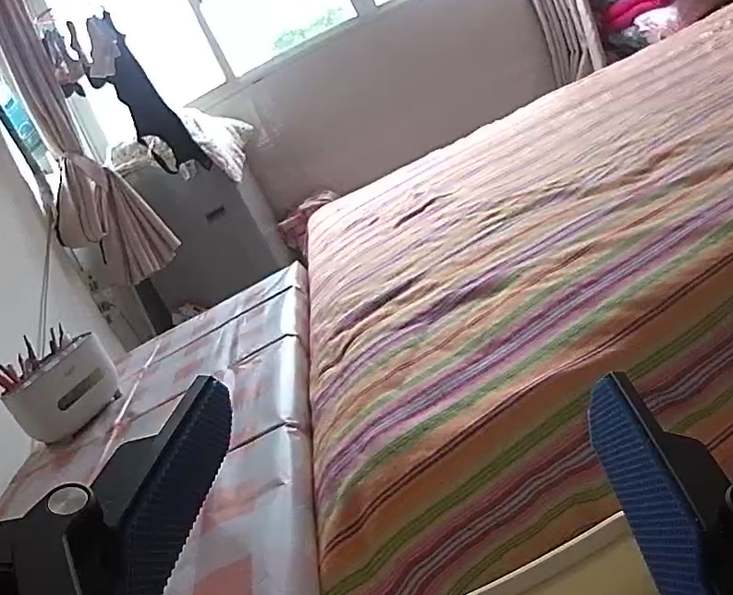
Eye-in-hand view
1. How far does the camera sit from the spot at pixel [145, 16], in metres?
2.50 metres
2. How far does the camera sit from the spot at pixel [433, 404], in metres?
0.43 metres
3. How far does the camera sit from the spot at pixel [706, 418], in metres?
0.37 metres
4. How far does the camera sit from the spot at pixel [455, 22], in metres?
2.66 metres
